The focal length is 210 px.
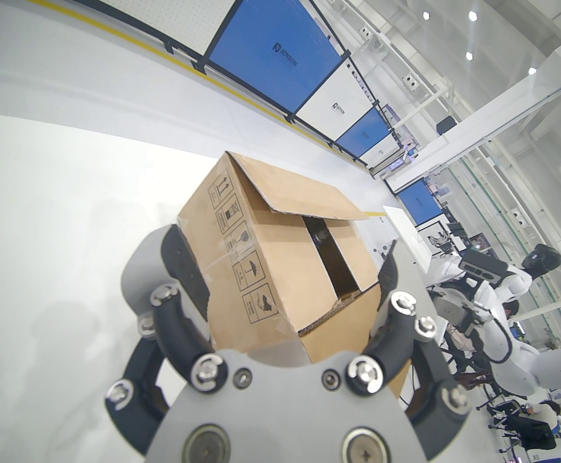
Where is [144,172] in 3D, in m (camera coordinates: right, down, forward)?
(-0.249, -0.103, 0.358)

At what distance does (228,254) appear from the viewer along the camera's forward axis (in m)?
0.268

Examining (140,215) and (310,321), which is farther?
(140,215)

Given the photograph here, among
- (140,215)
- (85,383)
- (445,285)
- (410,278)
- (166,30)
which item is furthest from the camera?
(166,30)

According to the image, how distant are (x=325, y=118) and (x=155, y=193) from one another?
3628 millimetres

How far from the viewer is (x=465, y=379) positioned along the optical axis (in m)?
1.930

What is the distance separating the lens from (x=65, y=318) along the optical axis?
0.676 feet

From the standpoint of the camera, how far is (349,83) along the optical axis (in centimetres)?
287.5

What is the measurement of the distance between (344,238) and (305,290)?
0.563 feet

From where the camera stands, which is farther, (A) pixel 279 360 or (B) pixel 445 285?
(B) pixel 445 285

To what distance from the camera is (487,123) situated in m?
4.362

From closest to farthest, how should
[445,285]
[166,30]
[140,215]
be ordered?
[140,215], [445,285], [166,30]

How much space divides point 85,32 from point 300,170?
6.887 feet

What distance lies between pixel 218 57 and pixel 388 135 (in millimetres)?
3831

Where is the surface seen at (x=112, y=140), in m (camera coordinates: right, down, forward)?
(-0.297, -0.155, 0.340)

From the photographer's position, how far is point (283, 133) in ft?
9.029

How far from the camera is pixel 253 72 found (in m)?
2.277

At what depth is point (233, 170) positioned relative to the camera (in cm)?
26.4

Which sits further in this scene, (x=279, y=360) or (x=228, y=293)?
(x=228, y=293)

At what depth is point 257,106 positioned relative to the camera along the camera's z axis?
2.541 meters

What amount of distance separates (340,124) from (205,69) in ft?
7.866

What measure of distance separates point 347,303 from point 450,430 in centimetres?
24.9

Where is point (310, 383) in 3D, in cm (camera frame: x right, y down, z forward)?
(0.7, 4.2, 5.6)
